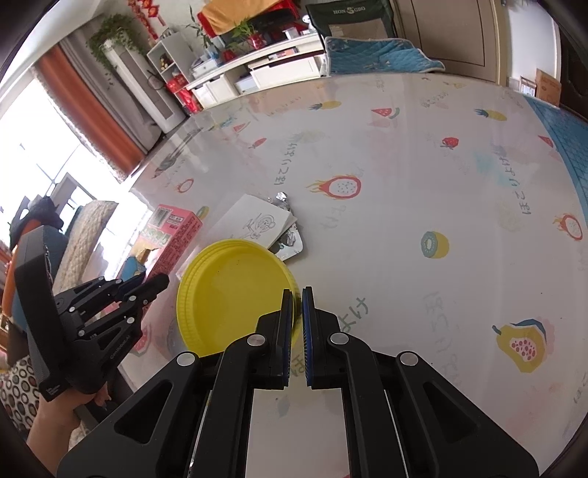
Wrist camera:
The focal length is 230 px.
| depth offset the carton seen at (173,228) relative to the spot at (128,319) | 3.0 in |
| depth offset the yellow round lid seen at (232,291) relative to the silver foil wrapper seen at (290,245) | -2.9 in |
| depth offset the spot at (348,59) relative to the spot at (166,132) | -62.5 in |
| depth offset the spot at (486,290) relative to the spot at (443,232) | -1.5 in |
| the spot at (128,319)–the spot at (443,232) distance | 10.7 in |
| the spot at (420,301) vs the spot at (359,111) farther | The spot at (359,111) |
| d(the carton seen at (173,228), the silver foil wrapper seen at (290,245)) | 4.9 in |
